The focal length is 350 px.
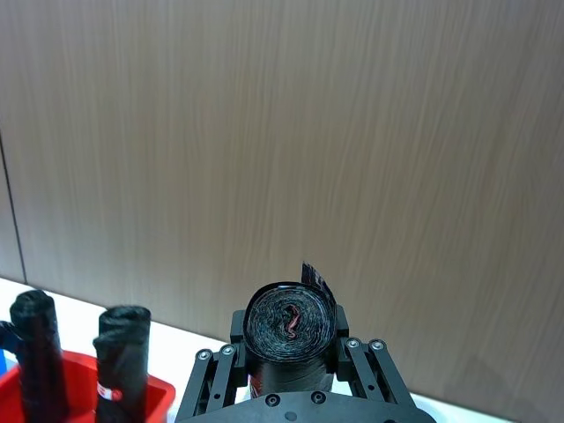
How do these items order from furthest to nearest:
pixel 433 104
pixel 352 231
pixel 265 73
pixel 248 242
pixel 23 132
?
pixel 23 132 > pixel 248 242 > pixel 352 231 > pixel 265 73 > pixel 433 104

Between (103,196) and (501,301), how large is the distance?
551 millimetres

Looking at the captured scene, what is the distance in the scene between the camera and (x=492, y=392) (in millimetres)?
450

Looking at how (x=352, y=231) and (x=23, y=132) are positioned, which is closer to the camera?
(x=352, y=231)

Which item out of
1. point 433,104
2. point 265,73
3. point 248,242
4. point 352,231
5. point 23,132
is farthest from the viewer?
point 23,132

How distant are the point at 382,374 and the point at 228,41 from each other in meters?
0.381

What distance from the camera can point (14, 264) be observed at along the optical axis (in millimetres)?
610

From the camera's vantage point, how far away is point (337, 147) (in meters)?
0.398

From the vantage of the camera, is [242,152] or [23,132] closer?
[242,152]

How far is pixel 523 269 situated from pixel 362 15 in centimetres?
32.6

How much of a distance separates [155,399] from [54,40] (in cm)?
46.8

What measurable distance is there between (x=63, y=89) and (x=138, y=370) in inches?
15.30

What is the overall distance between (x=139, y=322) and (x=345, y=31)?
13.89 inches

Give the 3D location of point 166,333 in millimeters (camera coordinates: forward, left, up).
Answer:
(546, 181, -192)

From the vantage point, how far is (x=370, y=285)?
17.59 inches

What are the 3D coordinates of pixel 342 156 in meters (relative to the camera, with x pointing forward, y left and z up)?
(0.401, -0.071, 0.064)

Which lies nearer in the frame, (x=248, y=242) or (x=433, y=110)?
(x=433, y=110)

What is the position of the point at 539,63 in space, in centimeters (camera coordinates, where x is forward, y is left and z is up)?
(31.8, -24.0, 13.8)

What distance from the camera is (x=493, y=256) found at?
1.279ft

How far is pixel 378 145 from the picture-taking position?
15.15 inches

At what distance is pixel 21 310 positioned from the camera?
333 millimetres

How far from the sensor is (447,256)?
15.96 inches

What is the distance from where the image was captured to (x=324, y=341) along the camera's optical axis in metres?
0.130
